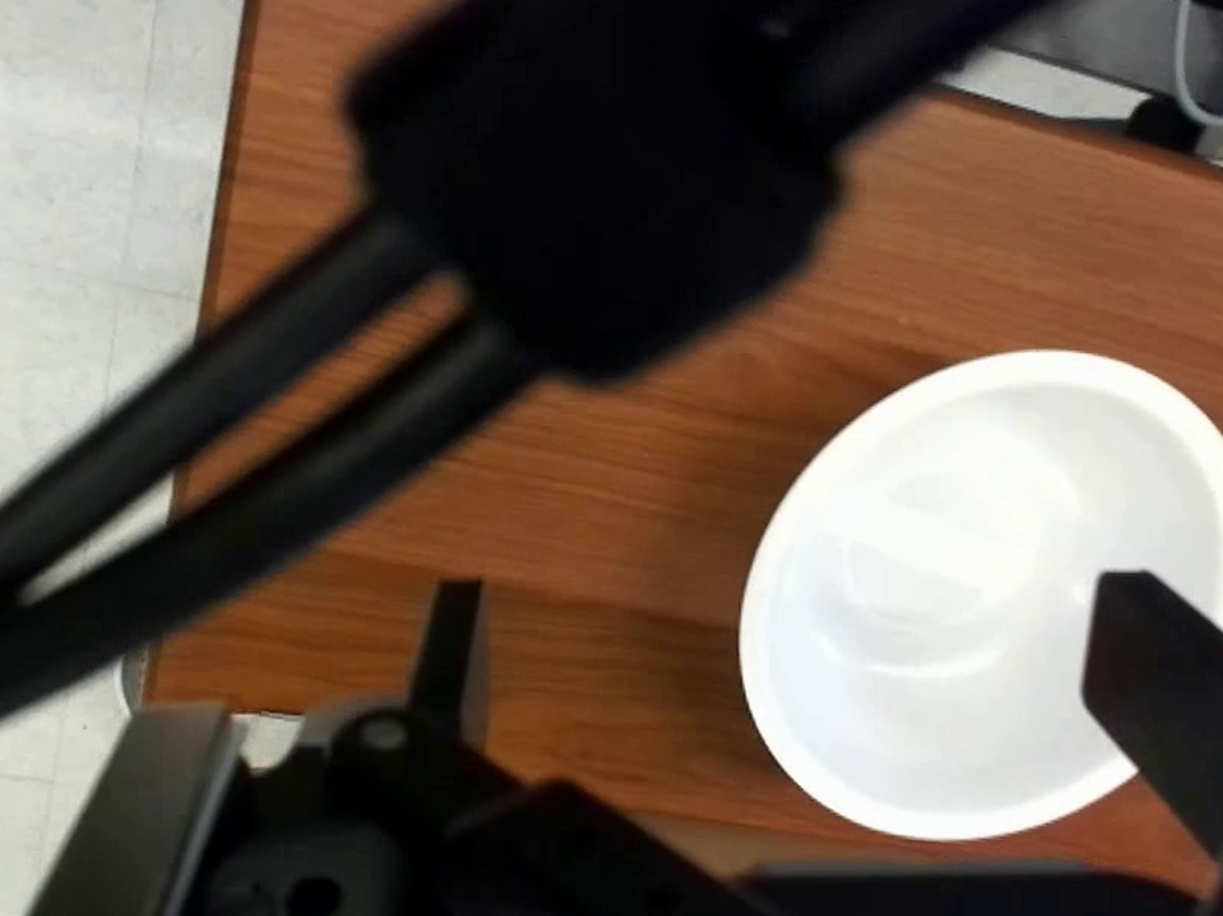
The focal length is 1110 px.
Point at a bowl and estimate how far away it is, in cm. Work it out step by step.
Location: (1034, 473)
Edge pixels: (827, 806), (1154, 376)
Size in the image = √((1154 - 827)² + (806 - 376)²) = 540 px
Real size ≈ 21.0 cm
Distance = focal length · real size / size in the image = 1110 · 21.0 / 540 = 43.2 cm
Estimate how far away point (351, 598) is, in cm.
48.8
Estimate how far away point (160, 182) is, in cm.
118.6
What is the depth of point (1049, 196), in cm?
46.2
